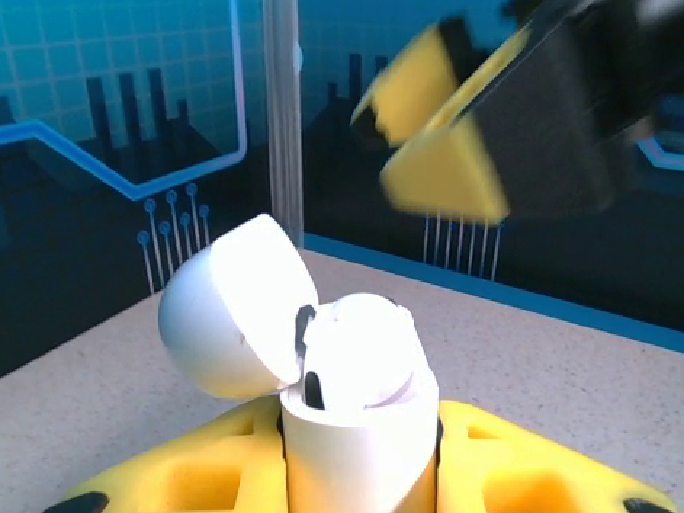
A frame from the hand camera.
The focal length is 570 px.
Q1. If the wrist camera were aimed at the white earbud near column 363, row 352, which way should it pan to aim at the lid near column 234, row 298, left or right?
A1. left

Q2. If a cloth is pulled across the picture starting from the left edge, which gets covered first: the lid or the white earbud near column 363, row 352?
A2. the lid

